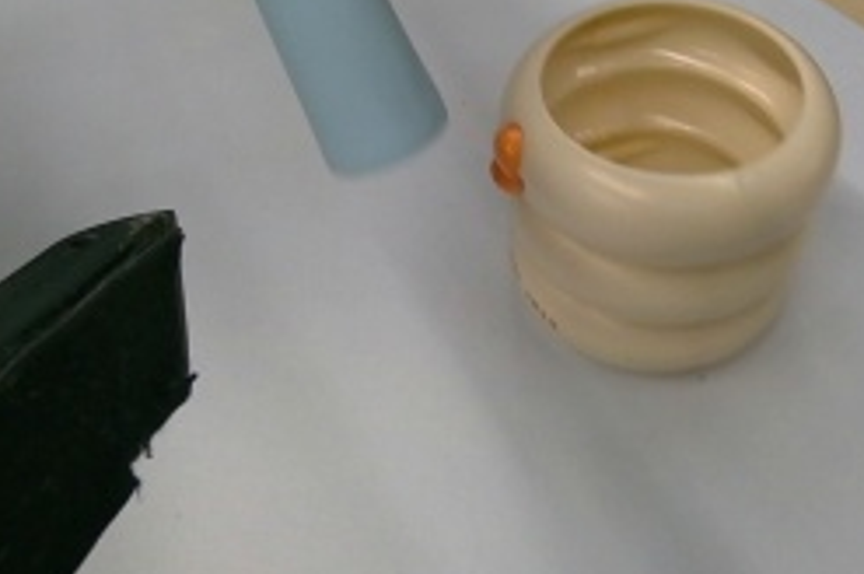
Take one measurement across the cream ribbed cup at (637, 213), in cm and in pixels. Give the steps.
Actual size ≈ 12.5 cm
Edges: (585, 350), (718, 3)
Size in pixels = √((718 - 585)² + (350 - 3)²) = 372 px
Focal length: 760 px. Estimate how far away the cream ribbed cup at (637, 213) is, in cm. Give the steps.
Depth = focal length · actual size / size in pixels = 760 · 12.5 / 372 = 25.5 cm
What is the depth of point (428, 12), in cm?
42.1
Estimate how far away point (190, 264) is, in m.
0.324
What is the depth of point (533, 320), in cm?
29.2
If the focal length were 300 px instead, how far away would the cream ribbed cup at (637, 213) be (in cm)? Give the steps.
Depth = focal length · actual size / size in pixels = 300 · 12.5 / 372 = 10.1 cm
